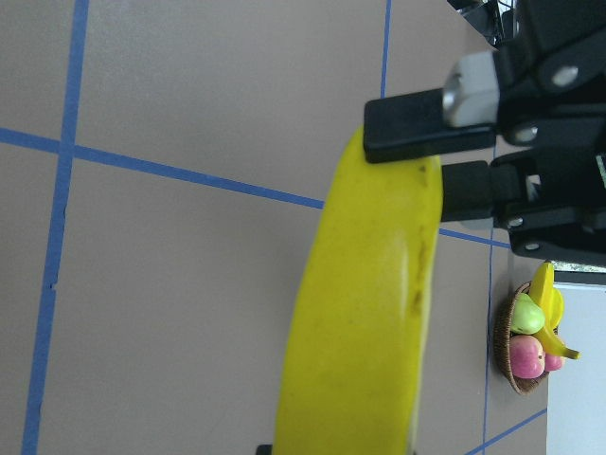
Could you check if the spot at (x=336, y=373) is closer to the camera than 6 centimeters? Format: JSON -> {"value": false}
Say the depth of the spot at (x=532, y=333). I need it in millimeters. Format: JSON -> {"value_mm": 880}
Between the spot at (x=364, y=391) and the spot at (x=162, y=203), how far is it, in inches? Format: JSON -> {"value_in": 12.2}
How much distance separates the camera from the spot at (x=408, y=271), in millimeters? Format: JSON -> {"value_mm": 122}
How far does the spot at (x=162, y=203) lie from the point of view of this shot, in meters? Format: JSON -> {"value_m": 0.384}
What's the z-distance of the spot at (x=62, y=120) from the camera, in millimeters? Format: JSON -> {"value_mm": 327}
